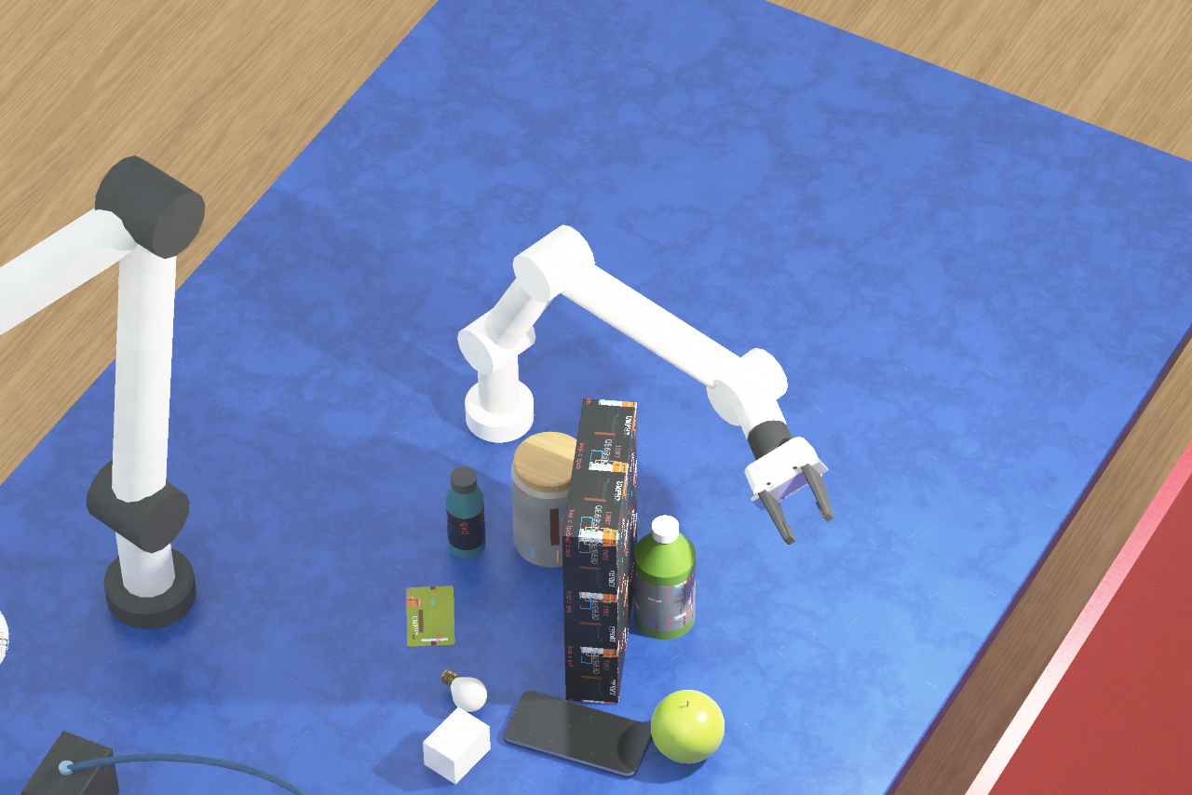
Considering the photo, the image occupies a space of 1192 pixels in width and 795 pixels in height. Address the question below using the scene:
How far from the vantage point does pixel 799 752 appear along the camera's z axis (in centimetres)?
427.0

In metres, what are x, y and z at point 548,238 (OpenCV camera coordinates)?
(-0.052, -0.176, 4.290)

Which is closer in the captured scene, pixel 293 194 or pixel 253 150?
pixel 293 194

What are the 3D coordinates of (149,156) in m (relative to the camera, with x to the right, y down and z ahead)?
(-0.686, -0.370, 5.938)

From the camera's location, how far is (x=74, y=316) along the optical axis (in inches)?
224.94

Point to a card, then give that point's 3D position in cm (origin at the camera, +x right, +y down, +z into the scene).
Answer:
(430, 616), at (-18.8, 25.0, 440.2)

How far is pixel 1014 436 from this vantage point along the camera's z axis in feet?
15.026

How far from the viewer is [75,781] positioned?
13.613ft

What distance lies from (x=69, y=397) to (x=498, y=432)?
122.9 cm

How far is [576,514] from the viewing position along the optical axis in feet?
13.545

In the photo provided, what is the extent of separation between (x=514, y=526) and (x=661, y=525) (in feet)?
0.747

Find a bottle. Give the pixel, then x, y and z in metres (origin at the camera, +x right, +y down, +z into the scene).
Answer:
(465, 514), at (-0.149, 0.133, 4.402)

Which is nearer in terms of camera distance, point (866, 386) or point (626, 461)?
point (626, 461)

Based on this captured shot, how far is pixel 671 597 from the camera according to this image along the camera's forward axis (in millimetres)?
4322

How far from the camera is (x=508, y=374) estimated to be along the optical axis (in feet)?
14.824

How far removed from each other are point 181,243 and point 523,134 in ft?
3.183

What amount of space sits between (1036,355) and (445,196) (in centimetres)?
77.2

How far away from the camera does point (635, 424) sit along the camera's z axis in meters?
4.248
